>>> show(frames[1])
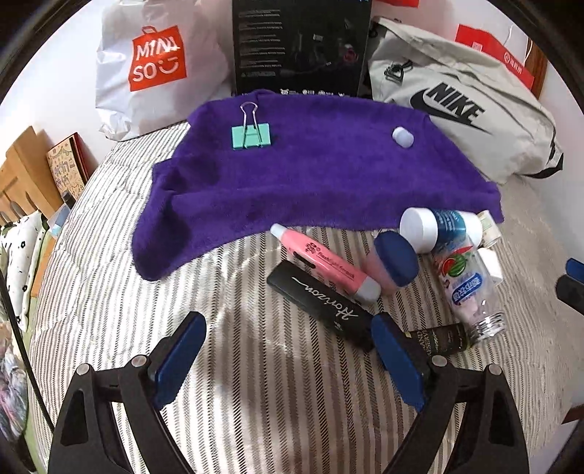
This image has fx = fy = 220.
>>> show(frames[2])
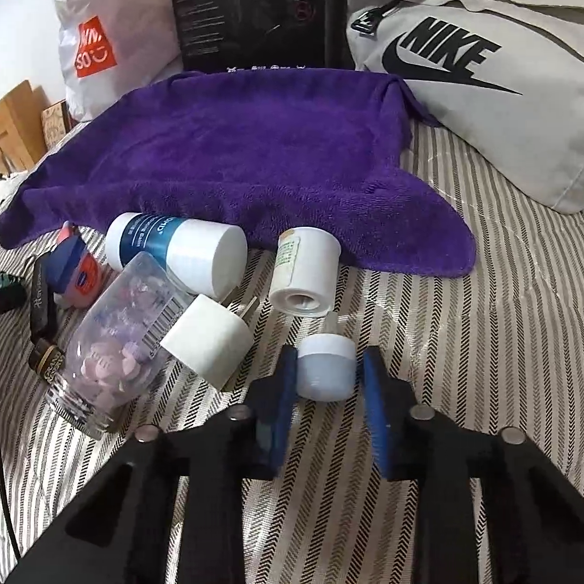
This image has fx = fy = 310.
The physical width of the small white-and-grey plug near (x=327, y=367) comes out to 2.2cm.
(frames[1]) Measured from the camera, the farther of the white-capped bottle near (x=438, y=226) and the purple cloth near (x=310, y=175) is the purple cloth.
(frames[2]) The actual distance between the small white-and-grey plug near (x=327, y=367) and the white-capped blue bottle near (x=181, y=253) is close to 7.9cm.
